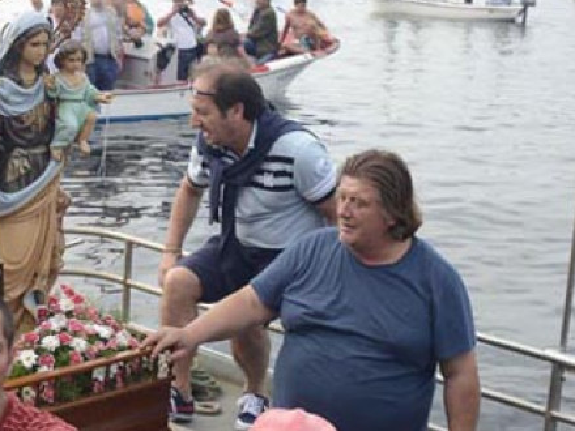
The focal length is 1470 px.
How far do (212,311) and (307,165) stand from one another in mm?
1229

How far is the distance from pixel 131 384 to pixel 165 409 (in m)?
0.23

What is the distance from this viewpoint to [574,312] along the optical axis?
48.4ft

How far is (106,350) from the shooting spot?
607cm

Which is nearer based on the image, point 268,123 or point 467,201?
point 268,123

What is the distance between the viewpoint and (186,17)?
21103 millimetres

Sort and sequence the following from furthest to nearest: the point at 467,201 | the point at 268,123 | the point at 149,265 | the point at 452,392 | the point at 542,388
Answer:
the point at 467,201 → the point at 149,265 → the point at 542,388 → the point at 268,123 → the point at 452,392

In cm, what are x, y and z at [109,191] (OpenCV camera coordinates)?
(-236, -32, 1933)

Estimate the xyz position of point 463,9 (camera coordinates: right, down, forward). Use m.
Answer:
(6.00, -7.04, 50.58)

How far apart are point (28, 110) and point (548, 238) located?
12.7 m

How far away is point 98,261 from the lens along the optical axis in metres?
15.3

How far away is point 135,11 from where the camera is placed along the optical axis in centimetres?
2051

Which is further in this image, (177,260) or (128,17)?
(128,17)

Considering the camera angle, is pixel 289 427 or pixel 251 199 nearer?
pixel 289 427

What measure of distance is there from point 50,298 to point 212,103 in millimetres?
1324

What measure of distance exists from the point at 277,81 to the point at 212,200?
64.4ft

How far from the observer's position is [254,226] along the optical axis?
20.0 feet

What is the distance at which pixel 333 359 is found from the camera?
4.59 m

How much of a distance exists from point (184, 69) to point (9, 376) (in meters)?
16.9

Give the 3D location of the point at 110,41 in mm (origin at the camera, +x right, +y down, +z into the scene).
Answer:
(-2384, -2351, 19693)

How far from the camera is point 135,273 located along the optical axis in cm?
1492

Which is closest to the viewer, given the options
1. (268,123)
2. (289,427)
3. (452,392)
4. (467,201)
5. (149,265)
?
(289,427)

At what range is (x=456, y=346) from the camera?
14.9 ft
